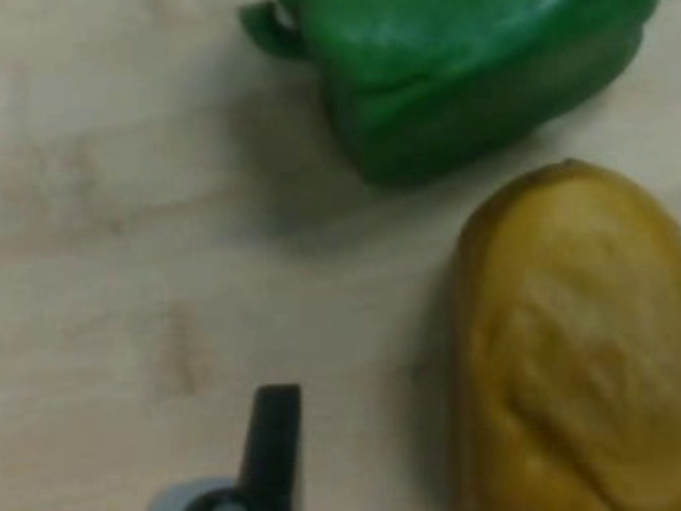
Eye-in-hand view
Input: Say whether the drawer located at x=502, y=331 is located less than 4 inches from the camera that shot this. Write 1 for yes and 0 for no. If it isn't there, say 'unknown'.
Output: unknown
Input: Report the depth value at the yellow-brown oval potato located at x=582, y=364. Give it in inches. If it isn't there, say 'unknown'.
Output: 9
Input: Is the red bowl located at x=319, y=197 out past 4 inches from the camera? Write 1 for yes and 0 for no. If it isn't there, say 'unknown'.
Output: unknown
